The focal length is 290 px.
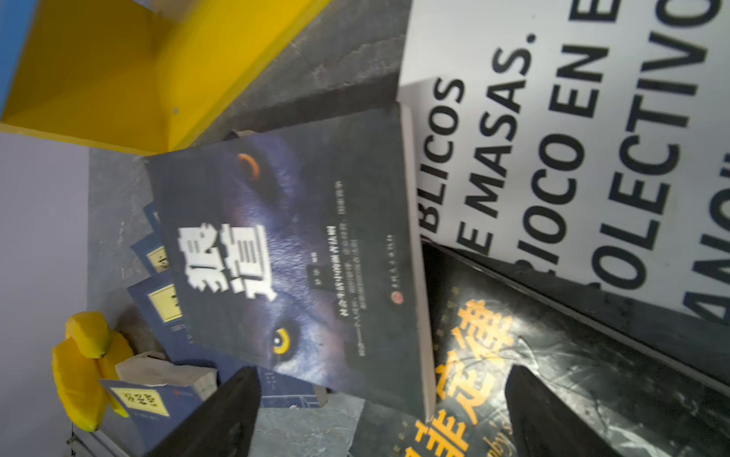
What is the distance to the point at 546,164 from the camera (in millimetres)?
106

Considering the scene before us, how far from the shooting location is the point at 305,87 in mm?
237

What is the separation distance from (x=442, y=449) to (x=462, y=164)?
141mm

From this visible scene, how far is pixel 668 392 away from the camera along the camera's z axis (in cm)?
10.2

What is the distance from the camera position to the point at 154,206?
234 millimetres

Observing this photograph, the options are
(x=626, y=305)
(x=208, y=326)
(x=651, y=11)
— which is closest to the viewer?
(x=651, y=11)

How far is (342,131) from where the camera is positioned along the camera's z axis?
133mm

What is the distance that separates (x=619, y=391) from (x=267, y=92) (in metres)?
0.30

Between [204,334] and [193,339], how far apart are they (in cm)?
2.0

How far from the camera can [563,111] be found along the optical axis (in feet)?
0.33

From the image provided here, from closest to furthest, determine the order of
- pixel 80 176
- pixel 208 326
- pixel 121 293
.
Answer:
pixel 208 326
pixel 121 293
pixel 80 176

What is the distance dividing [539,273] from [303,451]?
0.22 m

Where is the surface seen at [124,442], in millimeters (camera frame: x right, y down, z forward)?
(-341, 284, 443)

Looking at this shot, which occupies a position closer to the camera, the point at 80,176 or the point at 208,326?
the point at 208,326

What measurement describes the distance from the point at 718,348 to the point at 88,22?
0.55 m

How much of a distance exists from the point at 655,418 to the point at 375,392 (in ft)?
0.39

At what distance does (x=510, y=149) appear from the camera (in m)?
0.11

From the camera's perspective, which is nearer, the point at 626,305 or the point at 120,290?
the point at 626,305

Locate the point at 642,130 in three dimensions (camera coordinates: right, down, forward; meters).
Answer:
(0.092, -0.031, 0.088)

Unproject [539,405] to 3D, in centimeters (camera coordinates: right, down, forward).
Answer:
(4.6, 4.4, 7.5)

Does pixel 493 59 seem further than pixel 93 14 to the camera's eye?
No

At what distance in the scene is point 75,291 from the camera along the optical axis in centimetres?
56.0

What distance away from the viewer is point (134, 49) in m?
0.35
